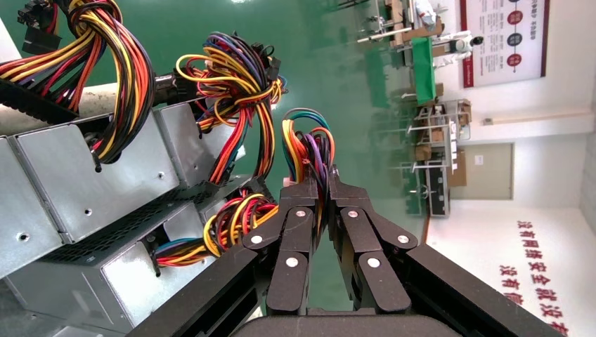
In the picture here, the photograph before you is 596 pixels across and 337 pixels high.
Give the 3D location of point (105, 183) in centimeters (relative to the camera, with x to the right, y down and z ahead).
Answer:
(-12.3, 0.7, 19.2)

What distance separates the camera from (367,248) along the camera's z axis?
9.6cm

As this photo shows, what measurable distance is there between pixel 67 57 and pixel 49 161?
0.070 metres

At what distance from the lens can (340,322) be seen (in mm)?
64

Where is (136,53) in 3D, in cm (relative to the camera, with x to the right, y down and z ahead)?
(-10.5, -7.6, 19.5)

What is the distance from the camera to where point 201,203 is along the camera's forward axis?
0.897ft

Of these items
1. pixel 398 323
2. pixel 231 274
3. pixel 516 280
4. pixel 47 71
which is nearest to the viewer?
pixel 398 323

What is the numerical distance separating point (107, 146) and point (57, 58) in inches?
2.41

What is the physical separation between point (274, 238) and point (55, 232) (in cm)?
14.6

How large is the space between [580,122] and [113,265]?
6.353 metres

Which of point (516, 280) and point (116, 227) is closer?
point (116, 227)

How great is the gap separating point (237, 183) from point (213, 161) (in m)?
0.042

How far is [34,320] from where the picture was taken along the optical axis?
0.917 ft

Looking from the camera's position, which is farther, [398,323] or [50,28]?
[50,28]

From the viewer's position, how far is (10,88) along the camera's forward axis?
0.565 ft

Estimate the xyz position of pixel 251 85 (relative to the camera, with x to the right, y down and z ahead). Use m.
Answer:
(-0.037, -0.066, 0.231)

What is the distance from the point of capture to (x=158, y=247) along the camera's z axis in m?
0.230

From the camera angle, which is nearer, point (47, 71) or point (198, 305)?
point (198, 305)

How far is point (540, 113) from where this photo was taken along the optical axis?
4.836 m

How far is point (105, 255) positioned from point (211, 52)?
0.157 m

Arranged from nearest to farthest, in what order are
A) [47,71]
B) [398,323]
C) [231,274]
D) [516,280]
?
[398,323] → [231,274] → [47,71] → [516,280]

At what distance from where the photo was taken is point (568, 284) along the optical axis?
444.3cm

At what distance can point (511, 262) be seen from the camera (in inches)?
194.65
